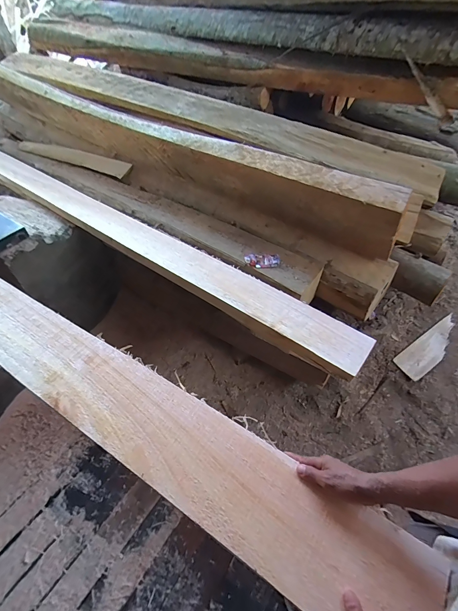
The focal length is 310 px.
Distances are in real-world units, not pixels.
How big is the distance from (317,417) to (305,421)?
5.9cm

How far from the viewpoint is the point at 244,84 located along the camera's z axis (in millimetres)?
1866

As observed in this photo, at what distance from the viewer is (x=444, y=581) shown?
1.566 feet

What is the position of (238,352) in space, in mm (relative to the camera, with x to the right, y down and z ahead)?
(52, 247, 1641)

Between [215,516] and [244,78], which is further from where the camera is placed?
[244,78]

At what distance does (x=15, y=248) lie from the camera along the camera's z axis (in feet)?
4.192

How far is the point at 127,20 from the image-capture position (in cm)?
213.0

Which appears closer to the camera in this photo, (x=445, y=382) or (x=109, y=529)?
(x=109, y=529)

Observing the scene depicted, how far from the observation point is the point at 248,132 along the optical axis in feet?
5.433

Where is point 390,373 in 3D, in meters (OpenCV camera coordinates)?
(0.784, 0.332, 1.500)

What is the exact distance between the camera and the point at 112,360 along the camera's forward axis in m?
0.781

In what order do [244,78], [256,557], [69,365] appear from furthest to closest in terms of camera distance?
[244,78] → [69,365] → [256,557]

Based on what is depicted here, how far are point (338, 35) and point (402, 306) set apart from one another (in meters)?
1.358

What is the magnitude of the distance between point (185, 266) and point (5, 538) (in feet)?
4.074

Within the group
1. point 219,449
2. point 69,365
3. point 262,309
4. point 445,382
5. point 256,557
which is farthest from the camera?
point 445,382

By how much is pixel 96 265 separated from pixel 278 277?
3.079 feet

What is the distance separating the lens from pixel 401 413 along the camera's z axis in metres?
1.427

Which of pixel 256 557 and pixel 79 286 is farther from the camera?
pixel 79 286

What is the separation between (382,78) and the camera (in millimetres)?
1401

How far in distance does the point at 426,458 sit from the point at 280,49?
212.7cm

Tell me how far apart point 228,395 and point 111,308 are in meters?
0.784

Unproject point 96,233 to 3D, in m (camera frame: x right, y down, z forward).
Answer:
(-0.580, -0.314, 1.362)

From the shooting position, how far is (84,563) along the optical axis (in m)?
1.144
